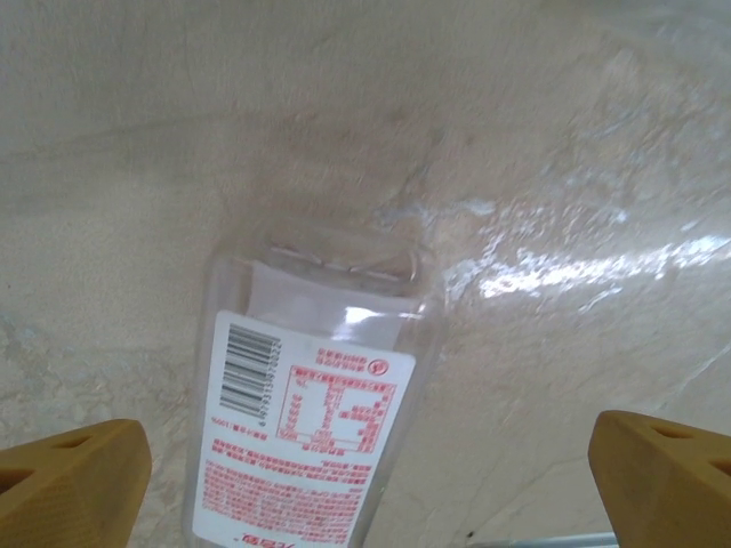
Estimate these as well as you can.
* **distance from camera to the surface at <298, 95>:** 12.9 cm
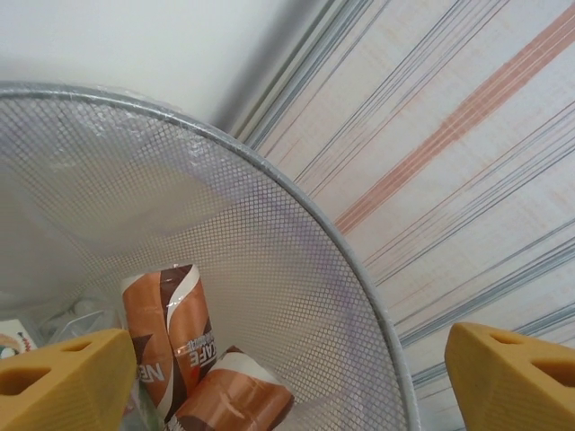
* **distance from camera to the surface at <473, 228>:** 51.8 cm
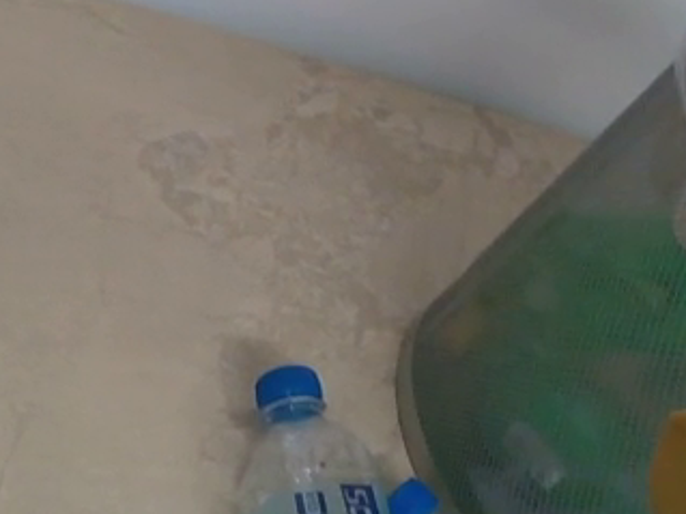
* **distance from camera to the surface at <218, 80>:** 57.3 cm
